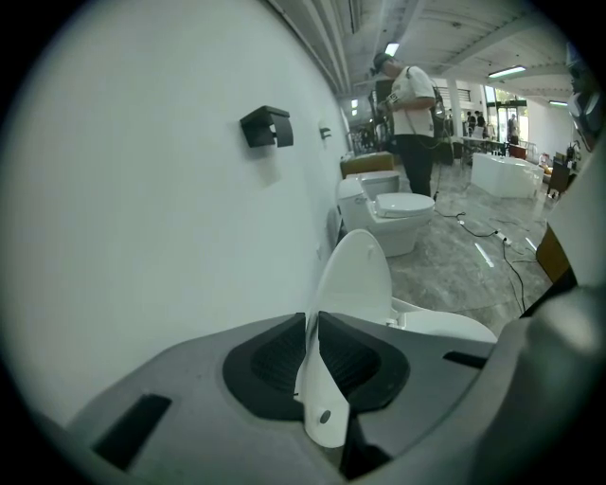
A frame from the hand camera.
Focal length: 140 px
Comparing the spot at (431, 189) with the spot at (263, 257), the object at greater depth is the spot at (431, 189).
The spot at (374, 149) appears at a camera distance of 4.504 metres.
The estimated depth of the spot at (272, 143) from the camera is 0.415 metres.
Of the spot at (319, 124) and the spot at (235, 148), the more distant from the viewpoint is the spot at (319, 124).
The direct distance between the spot at (431, 189) and the spot at (272, 143) works out to 2.873 metres.
The actual distance between the spot at (235, 148) and the spot at (319, 124) is close to 1.270 metres.
From the viewpoint of this photo, the spot at (204, 228) is 0.271 metres away.
